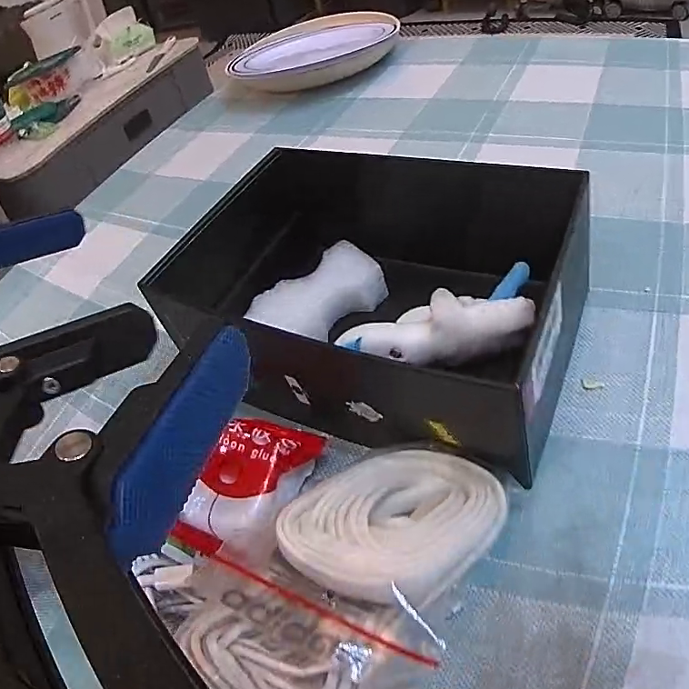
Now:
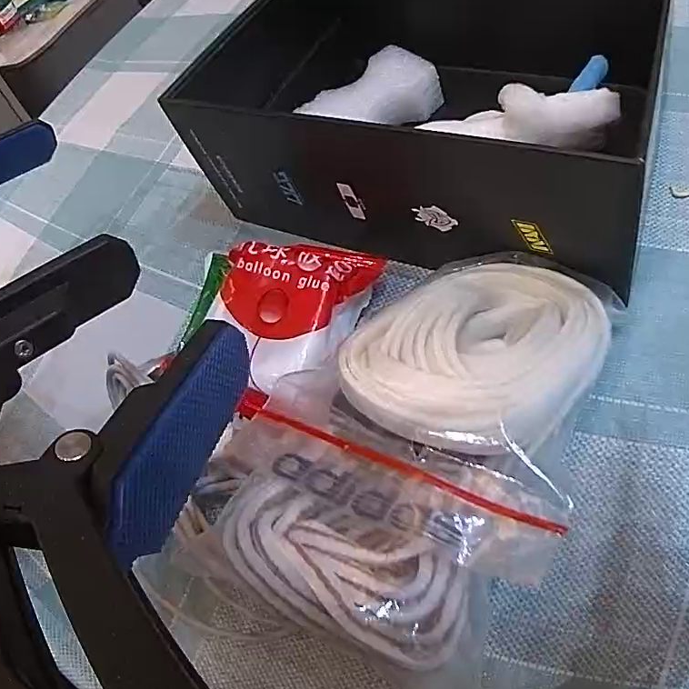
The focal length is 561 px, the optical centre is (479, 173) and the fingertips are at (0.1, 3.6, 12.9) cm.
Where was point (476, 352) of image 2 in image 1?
[386, 526]
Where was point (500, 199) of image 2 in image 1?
[415, 405]
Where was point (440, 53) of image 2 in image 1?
[387, 247]
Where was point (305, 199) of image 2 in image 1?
[260, 384]
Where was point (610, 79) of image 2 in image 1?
[528, 286]
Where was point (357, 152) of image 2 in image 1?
[301, 356]
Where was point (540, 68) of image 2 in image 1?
[476, 264]
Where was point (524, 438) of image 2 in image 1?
[416, 596]
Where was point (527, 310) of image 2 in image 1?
[435, 492]
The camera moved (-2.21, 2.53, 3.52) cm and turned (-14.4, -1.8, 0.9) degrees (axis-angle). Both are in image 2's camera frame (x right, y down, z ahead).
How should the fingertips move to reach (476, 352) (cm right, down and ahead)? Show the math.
In image 1: (386, 526)
Lens distortion: too large to triangulate
Depth by eye ≈ 13.3 cm
Right of the camera ≈ -0.1 cm
Down from the camera ≈ 4.4 cm
From the fingertips = (right, down, depth) − fingertips = (-0.1, 4.4, 13.3) − (0.1, 3.6, 12.9) = (-0.2, 0.8, 0.4) cm
Would closing now pinch that exact spot? yes
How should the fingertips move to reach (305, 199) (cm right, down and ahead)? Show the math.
In image 1: (260, 384)
Lens distortion: too large to triangulate
Depth by eye ≈ 20.3 cm
Right of the camera ≈ -6.5 cm
Down from the camera ≈ 1.0 cm
From the fingertips = (right, down, depth) − fingertips = (-6.5, 1.0, 20.3) − (0.1, 3.6, 12.9) = (-6.6, -2.6, 7.4) cm
Would closing now pinch that exact spot? no
